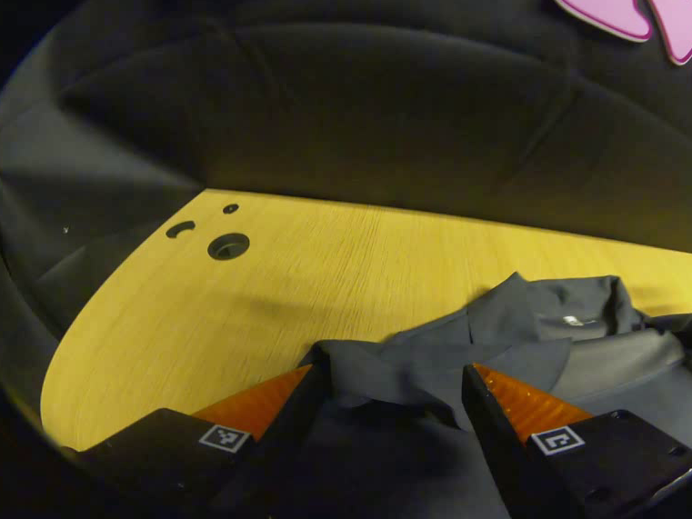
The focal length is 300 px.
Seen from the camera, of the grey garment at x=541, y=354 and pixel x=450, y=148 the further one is pixel x=450, y=148.
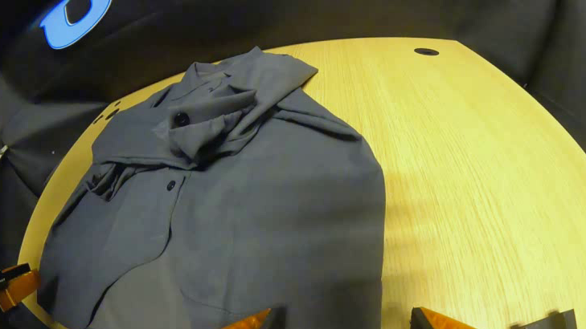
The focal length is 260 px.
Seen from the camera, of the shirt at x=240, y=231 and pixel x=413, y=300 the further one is the shirt at x=240, y=231.
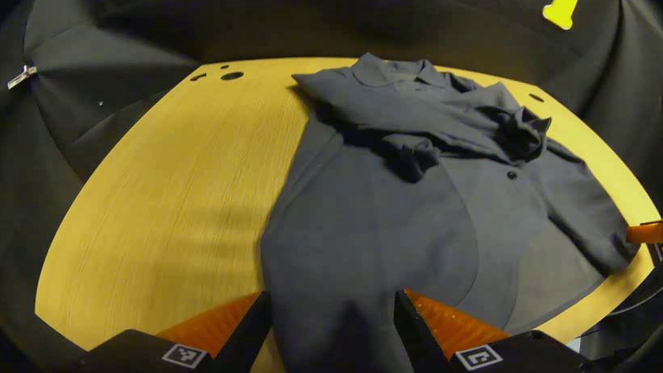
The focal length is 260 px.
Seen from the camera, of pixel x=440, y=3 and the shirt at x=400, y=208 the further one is pixel x=440, y=3.
